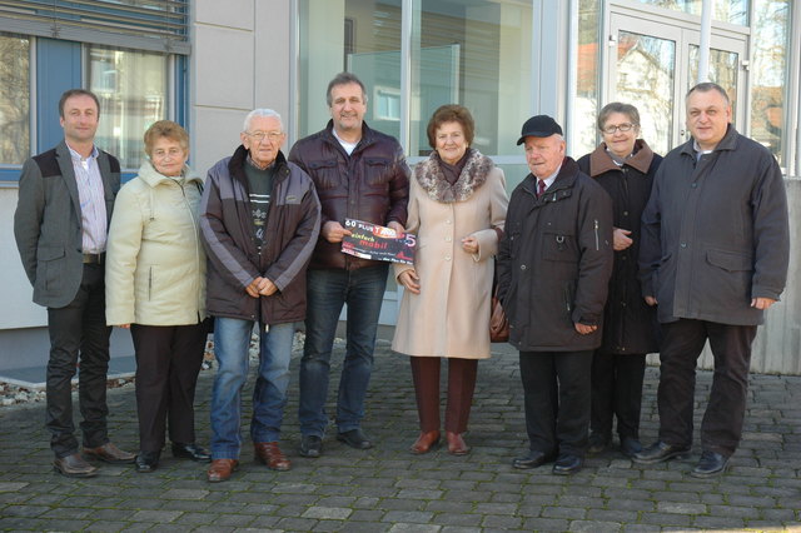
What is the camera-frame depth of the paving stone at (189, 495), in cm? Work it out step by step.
Opposite edges: (165, 493), (207, 495)
Physical size parallel to the image plane ~ 20.5 cm
Size in pixels = sqrt((207 - 165)**2 + (495 - 493)**2) = 42 px
Focal length ~ 1040 px
Depth = focal length * physical size / size in pixels = 1040 * 20.5 / 42 = 507.6 cm
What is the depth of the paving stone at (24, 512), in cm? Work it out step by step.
Opposite edges: (0, 511), (48, 510)
Physical size parallel to the image plane ~ 22.7 cm
Size in pixels = sqrt((48 - 0)**2 + (511 - 510)**2) = 48 px
Depth = focal length * physical size / size in pixels = 1040 * 22.7 / 48 = 491.8 cm
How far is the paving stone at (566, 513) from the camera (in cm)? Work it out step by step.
Opposite edges: (542, 511), (585, 514)
Physical size parallel to the image plane ~ 19.5 cm
Size in pixels = sqrt((585 - 542)**2 + (514 - 511)**2) = 43 px
Depth = focal length * physical size / size in pixels = 1040 * 19.5 / 43 = 471.6 cm
